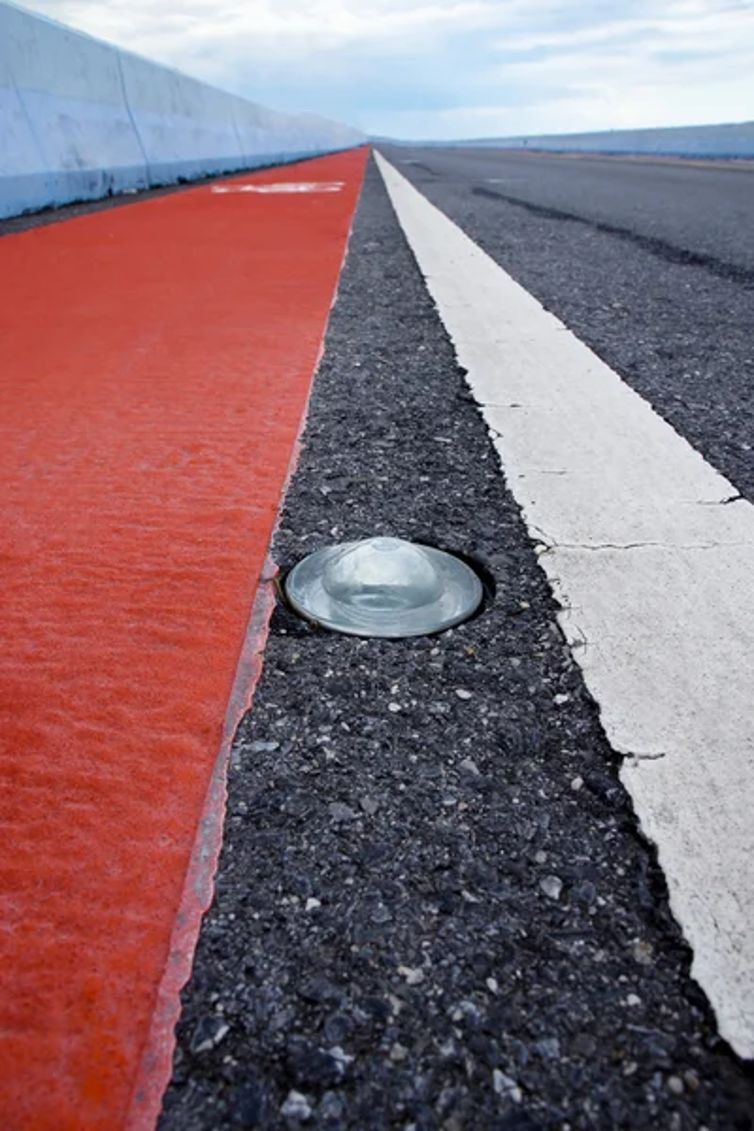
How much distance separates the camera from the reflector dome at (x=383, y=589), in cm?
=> Approx. 62.3cm
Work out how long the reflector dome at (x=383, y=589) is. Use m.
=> Approx. 0.105m
